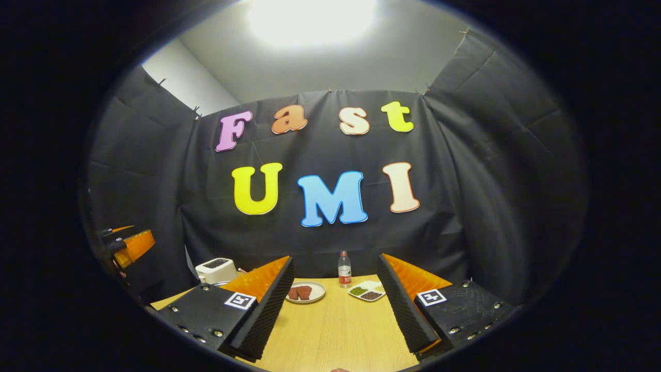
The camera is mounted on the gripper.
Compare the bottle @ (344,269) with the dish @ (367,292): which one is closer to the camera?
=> The dish.
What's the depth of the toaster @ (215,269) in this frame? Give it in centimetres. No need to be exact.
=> ~51 centimetres.
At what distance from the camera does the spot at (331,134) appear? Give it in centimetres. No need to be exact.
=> ~95 centimetres.
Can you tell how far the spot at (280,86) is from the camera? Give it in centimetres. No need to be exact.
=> ~194 centimetres.
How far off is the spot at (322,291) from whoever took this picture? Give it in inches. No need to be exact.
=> ~25 inches.
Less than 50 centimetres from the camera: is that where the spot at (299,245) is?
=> No.
